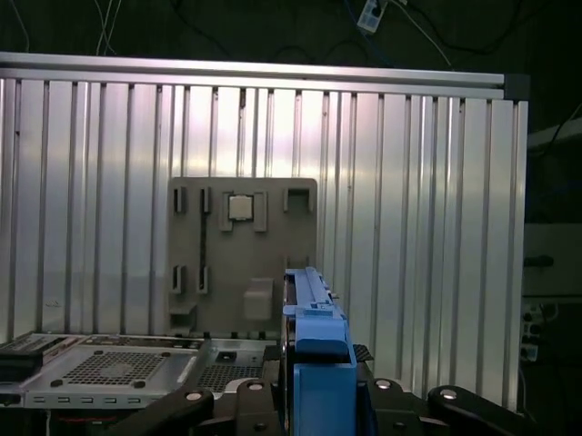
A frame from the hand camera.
Relative to the camera, the spot at (212, 153) sits at a depth of 51.7 cm.
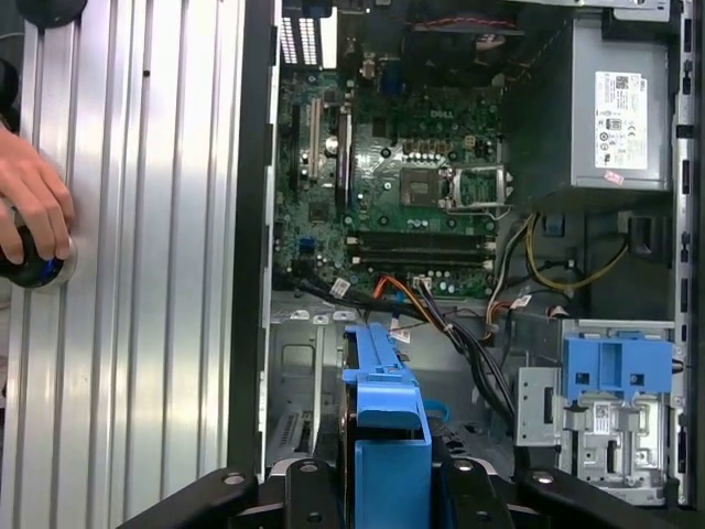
Relative to the camera, the spot at (675, 186) sits at a depth of 33.7 cm.
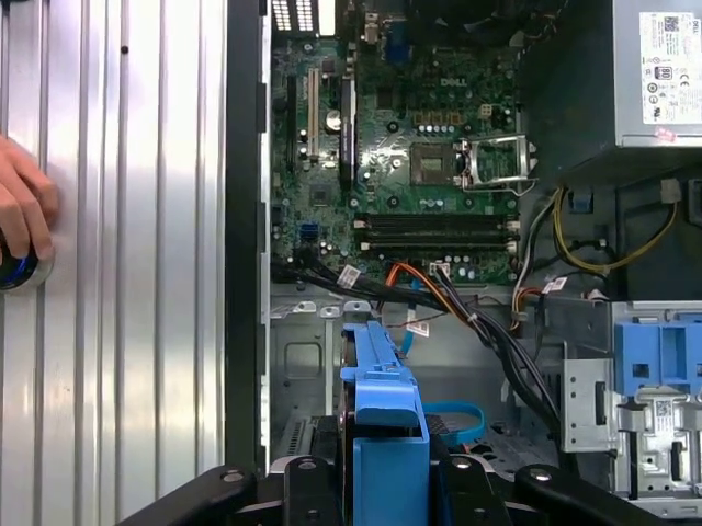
Relative to the camera, the spot at (538, 475) sits at a depth of 10.7 cm.
